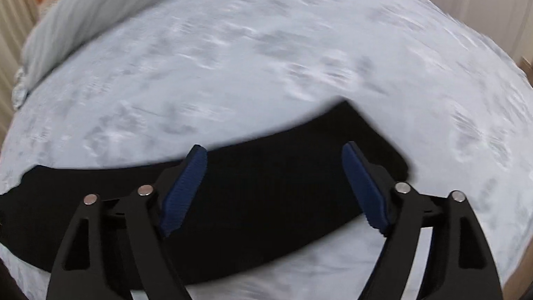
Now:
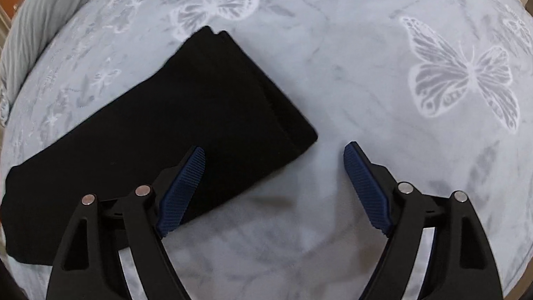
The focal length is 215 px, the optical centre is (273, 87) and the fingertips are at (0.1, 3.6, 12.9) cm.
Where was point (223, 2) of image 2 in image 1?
[324, 70]
